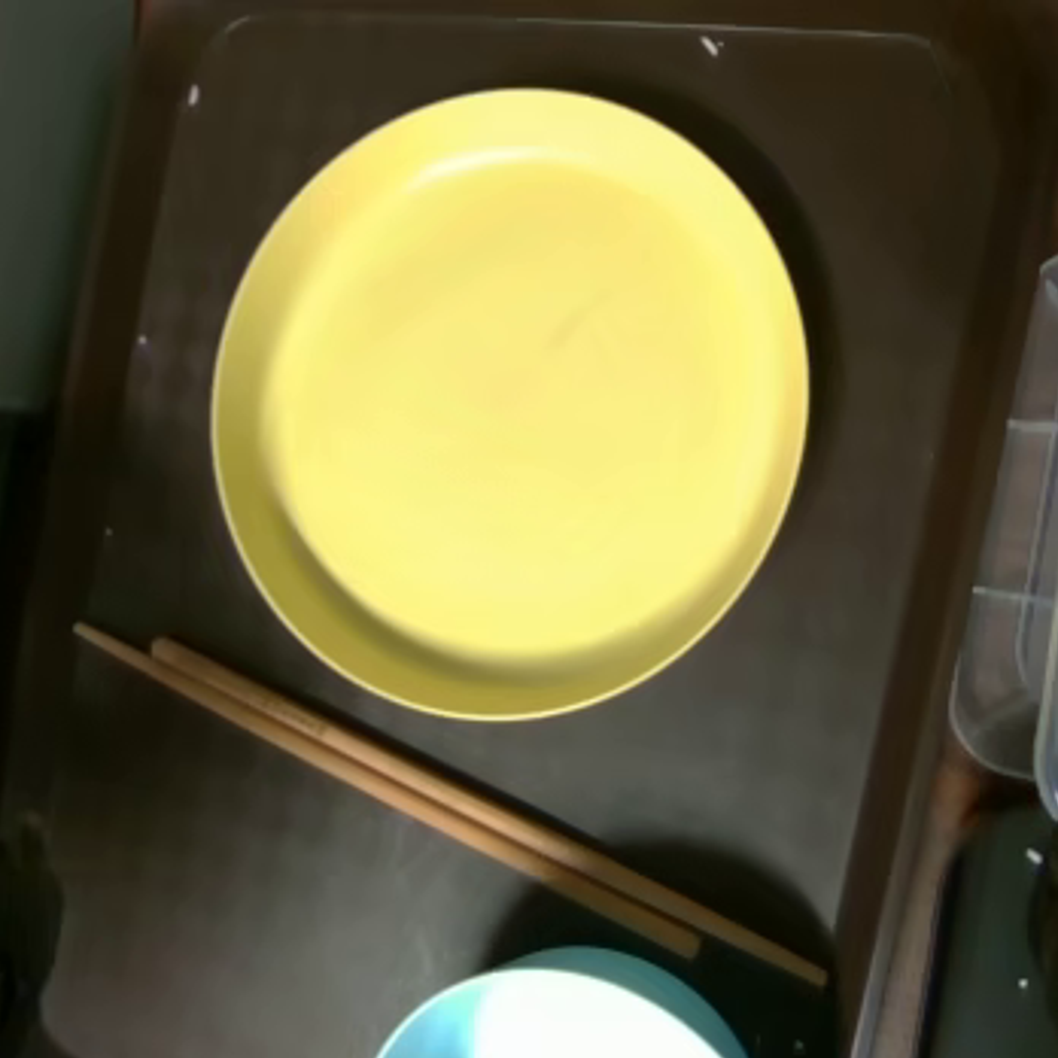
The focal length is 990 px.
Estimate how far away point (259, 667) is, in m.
0.336
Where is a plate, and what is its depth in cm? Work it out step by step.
Pixel: (512, 384)
Edges: (510, 92), (510, 715)
Size in pixels = 715 − 92 = 623 px
Actual size ≈ 18.7 cm
Depth = focal length × actual size / size in pixels = 990 × 18.7 / 623 = 29.7 cm
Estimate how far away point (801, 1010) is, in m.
0.278
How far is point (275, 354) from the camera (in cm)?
32.8
